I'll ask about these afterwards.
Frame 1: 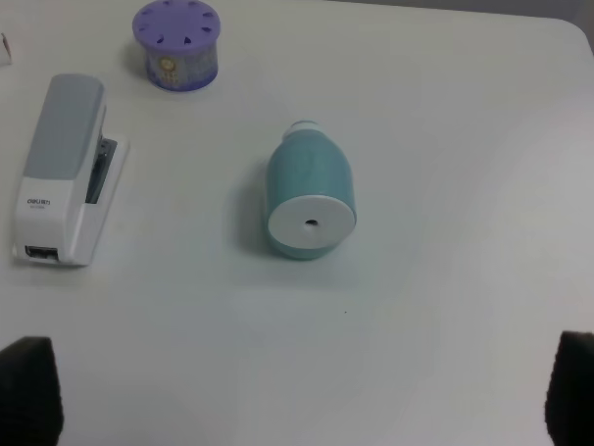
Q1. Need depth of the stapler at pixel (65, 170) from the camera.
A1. 41.1 cm

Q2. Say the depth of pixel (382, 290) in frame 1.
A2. 44.3 cm

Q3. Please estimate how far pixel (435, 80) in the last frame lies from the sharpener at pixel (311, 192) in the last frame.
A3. 28.7 cm

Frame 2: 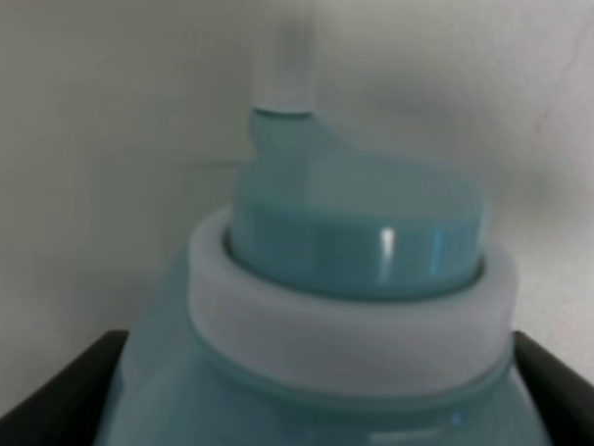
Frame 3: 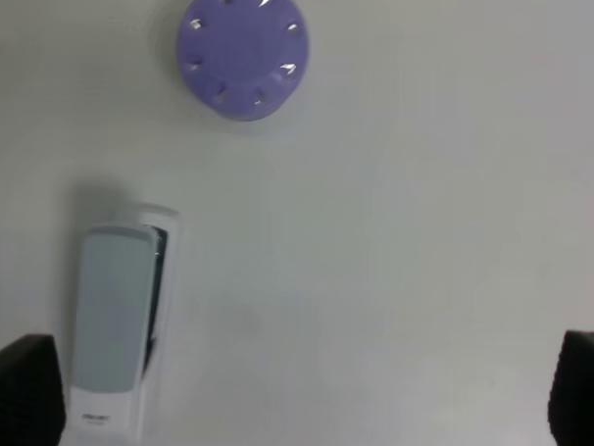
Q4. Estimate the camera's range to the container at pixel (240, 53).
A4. 34.1 cm

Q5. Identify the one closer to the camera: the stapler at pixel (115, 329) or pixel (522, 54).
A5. The stapler at pixel (115, 329)

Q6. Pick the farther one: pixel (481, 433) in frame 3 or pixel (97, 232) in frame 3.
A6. Pixel (481, 433) in frame 3

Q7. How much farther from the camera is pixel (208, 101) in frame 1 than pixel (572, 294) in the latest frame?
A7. 14.6 cm

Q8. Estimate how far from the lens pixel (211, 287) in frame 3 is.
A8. 39.4 cm

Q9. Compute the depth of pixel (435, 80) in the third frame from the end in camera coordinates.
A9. 60.2 cm

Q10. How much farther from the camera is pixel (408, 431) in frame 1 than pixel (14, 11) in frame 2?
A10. 26.0 cm

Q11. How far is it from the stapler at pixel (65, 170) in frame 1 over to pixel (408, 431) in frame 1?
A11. 28.5 cm

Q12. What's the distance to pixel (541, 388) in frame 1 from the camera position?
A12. 40.5 cm

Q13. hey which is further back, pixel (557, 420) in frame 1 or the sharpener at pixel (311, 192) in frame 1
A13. The sharpener at pixel (311, 192) in frame 1

